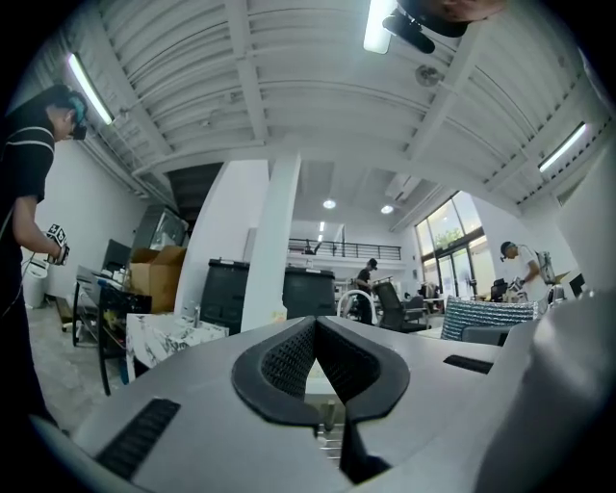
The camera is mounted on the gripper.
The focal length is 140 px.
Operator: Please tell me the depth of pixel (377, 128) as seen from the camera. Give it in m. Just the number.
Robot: 1.357
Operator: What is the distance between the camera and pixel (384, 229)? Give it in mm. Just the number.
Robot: 6773
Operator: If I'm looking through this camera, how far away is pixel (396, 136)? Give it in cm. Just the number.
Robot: 139.2
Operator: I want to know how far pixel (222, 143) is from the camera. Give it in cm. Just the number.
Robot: 145.8
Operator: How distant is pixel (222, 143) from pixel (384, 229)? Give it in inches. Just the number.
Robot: 281.0
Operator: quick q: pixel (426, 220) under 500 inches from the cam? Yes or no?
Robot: yes
